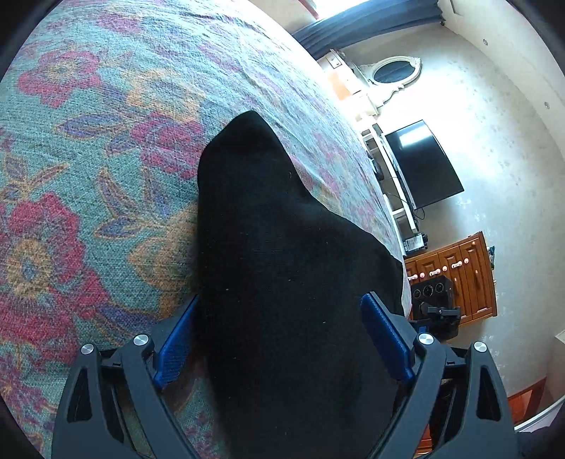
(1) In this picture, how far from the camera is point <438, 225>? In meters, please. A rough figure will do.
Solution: 1.66
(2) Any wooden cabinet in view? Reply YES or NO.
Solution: YES.
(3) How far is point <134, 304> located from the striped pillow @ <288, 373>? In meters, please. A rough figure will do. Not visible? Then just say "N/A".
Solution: N/A
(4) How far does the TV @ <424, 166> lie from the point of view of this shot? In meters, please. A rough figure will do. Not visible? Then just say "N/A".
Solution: 1.59
